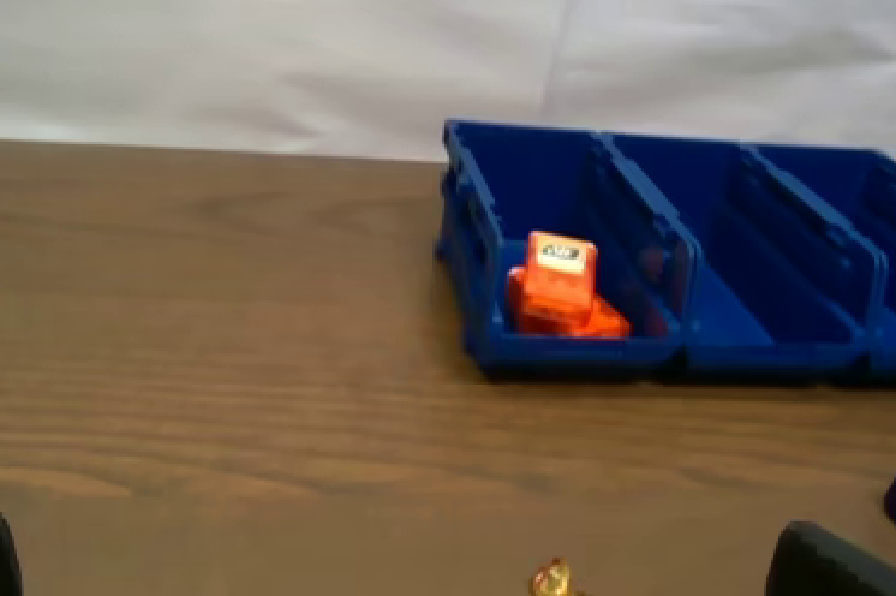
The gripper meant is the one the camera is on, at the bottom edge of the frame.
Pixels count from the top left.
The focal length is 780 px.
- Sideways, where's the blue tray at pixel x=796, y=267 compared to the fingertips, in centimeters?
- Maybe 21.4 cm to the right.
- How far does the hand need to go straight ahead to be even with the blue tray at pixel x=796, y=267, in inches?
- It's 13.3 in.
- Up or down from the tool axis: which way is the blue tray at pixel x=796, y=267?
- Go down.
